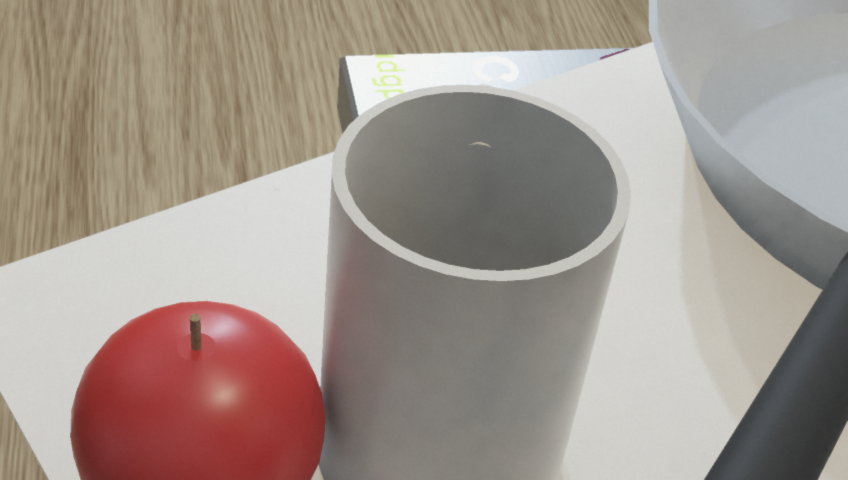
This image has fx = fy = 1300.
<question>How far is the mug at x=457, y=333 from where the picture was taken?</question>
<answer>About 28.4 cm from the camera.</answer>
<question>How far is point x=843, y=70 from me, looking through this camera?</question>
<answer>51.7 cm.</answer>
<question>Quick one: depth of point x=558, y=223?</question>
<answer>Roughly 33.5 cm from the viewpoint.</answer>
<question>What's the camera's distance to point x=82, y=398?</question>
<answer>31.3 cm, roughly.</answer>
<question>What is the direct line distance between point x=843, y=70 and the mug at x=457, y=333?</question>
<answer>29.5 cm</answer>
